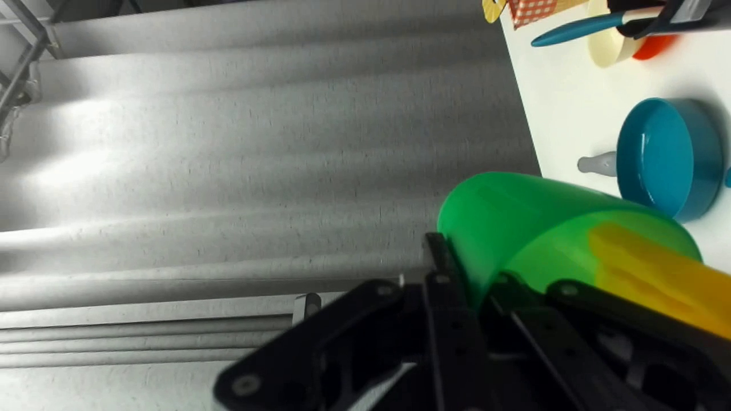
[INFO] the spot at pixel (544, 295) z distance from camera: 12cm
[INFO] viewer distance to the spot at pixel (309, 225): 119cm
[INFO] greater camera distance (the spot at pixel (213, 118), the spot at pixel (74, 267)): the spot at pixel (213, 118)
